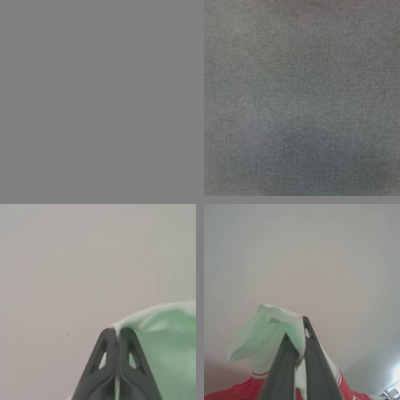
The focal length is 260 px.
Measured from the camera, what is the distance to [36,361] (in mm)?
359

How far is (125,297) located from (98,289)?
38 millimetres

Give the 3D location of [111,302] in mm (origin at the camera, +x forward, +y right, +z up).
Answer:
(336, 18, 0)

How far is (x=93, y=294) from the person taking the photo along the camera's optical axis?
1.113 ft

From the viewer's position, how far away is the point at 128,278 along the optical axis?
1.107ft

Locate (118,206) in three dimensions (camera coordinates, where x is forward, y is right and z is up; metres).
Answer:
(0.333, 0.027, 0.126)

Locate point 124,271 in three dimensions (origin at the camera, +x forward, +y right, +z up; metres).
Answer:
(0.338, 0.036, 0.040)

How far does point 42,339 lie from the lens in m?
0.353

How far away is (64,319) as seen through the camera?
1.138ft

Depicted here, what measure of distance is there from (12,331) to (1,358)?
1.58 inches

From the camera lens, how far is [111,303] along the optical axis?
1.102ft

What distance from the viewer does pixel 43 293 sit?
344 mm

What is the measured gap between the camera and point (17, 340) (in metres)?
0.356

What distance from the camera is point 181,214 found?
328mm

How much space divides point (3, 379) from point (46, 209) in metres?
0.237
